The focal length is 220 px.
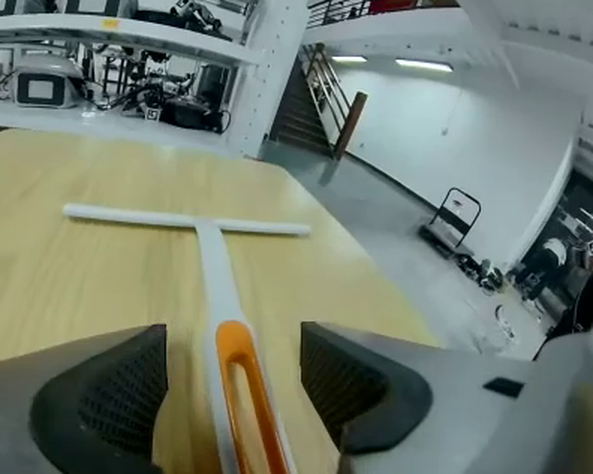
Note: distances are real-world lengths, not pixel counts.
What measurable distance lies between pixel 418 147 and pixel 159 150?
15.058ft

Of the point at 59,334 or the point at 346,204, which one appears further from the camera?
the point at 346,204

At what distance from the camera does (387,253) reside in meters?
2.034

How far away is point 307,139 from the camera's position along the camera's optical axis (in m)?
3.877

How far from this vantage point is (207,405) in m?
0.088

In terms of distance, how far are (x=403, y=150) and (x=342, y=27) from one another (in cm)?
267.8

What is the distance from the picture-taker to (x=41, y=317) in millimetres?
69

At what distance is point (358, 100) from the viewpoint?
3.387 meters

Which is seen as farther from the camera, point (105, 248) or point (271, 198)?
point (271, 198)

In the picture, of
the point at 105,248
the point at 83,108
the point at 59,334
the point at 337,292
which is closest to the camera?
the point at 59,334

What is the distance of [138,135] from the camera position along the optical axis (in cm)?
69.3

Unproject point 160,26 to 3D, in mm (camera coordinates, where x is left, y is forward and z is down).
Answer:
(403, 475, -705)

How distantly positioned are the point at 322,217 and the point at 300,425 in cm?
26.7

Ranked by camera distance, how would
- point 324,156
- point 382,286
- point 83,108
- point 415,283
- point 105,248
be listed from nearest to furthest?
point 105,248 → point 382,286 → point 83,108 → point 415,283 → point 324,156

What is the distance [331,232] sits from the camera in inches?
11.91

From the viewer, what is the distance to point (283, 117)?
360.9cm

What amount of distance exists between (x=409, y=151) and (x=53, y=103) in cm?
482.9

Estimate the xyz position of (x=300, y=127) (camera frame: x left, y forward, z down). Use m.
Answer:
(-0.129, 3.853, -1.943)

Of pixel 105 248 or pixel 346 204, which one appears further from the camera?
pixel 346 204

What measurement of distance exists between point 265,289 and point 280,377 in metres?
0.067

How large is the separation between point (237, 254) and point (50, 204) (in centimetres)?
18.4

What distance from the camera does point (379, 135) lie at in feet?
14.720

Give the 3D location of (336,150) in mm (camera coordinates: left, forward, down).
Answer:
(-730, 3872, -1491)
